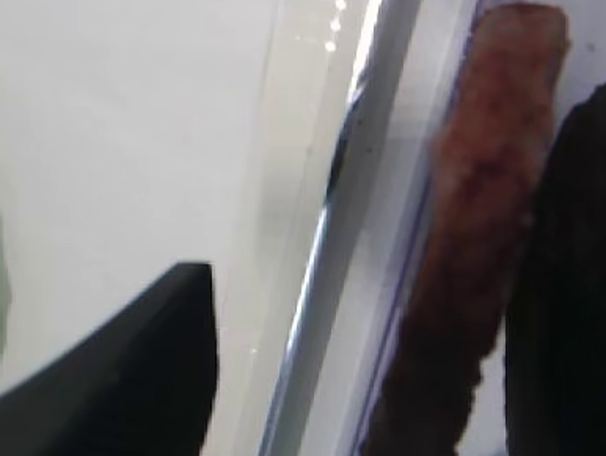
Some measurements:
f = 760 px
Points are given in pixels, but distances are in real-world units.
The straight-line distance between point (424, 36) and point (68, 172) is 0.10 m.
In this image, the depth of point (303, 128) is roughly 0.19 m.
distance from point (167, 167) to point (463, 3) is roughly 0.09 m
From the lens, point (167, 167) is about 0.20 m away.
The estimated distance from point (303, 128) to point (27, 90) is 0.07 m.
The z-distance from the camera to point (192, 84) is 0.19 m.
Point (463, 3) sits 0.18 m from the camera.
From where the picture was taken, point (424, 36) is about 0.18 m away.
